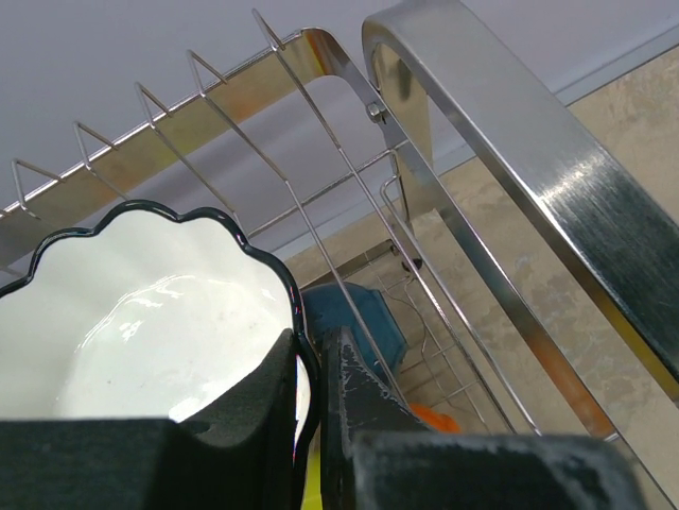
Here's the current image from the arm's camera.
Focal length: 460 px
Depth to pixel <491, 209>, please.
532 millimetres.
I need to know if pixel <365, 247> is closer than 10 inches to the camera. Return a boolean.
False
